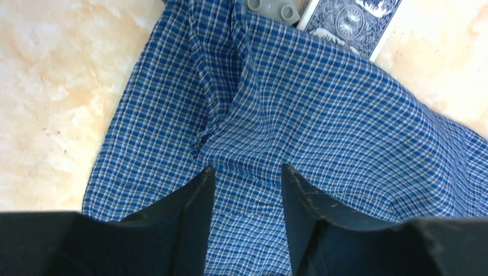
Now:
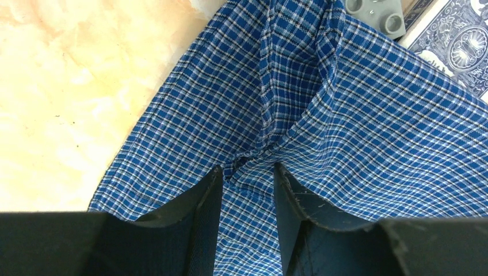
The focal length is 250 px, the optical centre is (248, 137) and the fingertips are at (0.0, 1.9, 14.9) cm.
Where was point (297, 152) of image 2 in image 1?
[245, 122]
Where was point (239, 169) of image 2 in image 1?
[202, 147]
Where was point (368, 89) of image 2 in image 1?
[281, 64]
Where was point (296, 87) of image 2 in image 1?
[227, 71]
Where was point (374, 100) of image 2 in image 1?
[288, 71]
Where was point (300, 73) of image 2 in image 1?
[228, 61]
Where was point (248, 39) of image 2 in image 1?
[183, 41]
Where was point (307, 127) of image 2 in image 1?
[245, 97]
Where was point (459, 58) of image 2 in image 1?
[345, 30]
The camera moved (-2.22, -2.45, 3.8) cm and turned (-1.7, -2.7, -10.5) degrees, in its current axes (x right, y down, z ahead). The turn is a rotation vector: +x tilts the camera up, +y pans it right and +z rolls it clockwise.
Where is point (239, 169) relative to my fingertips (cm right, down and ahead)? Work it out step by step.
Match in image 1: (202, 147)
Lens distortion: small
Corrected for the turn = (202, 147) rotated by (1.7, 2.7, 10.5) degrees = (214, 132)
Disparity in y = 132 − 169 = -37 px
Pixels from centre = 132 − 137 = -5 px
Depth = (focal length × move down − pixels from centre × move ahead) / disparity = (250 × (-2.45) − (-5) × 3.8) / (-37) = (-612.5 − (-19)) / (-37) = -593.5 / (-37) = 16.0 cm
Right of the camera = (x − centre x) × depth / focal length = (239 − 248) × 16.0 / 250 = -0.6 cm
Down from the camera = (y − centre y) × depth / focal length = (169 − 137) × 16.0 / 250 = 2.0 cm
Offset = (right, down, depth) − fingertips = (-0.6, 2.0, 16.0) − (0.0, 1.9, 14.9) = (-0.6, 0.1, 1.1) cm
If I closed now, would that point be between the fingertips? maybe
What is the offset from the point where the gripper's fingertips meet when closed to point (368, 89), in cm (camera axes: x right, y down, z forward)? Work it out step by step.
Match in image 1: (281, 64)
Lens distortion: small
Corrected for the turn = (281, 64) rotated by (1.7, 2.7, 10.5) degrees = (307, 64)
Disparity in x = 307 − 368 = -61 px
Pixels from centre = 307 − 248 = 59 px
Depth = (focal length × move right − pixels from centre × move ahead) / disparity = (250 × (-2.22) − 59 × 3.8) / (-61) = (-555 − 224.2) / (-61) = -779.2 / (-61) = 12.8 cm
Right of the camera = (x − centre x) × depth / focal length = (368 − 248) × 12.8 / 250 = 6.1 cm
Down from the camera = (y − centre y) × depth / focal length = (89 − 137) × 12.8 / 250 = -2.5 cm
Offset = (right, down, depth) − fingertips = (6.1, -2.5, 12.8) − (0.0, 1.9, 14.9) = (6.1, -4.4, -2.1) cm
If I closed now, would that point be between the fingertips? no
